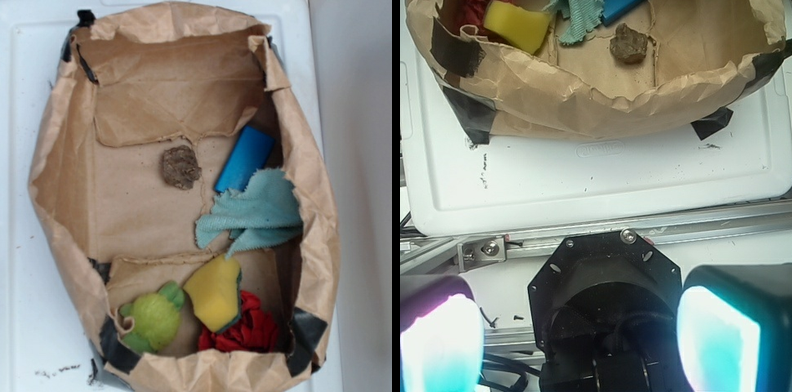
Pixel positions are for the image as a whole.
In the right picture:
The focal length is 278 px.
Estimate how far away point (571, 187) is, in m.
0.290
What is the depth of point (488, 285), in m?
0.322
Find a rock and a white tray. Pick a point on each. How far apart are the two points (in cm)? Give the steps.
Rock: pixel (630, 43), depth ≈ 26.1 cm
White tray: pixel (592, 179), depth ≈ 28.9 cm
Gap in the image plane ≈ 13.5 cm
Depth gap = 28.9 − 26.1 = 2.8 cm
Straight-line distance = √(gap in the image plane² + depth gap²) = √(13.5² + 2.8²) = 13.8 cm
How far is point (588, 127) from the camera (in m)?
0.176
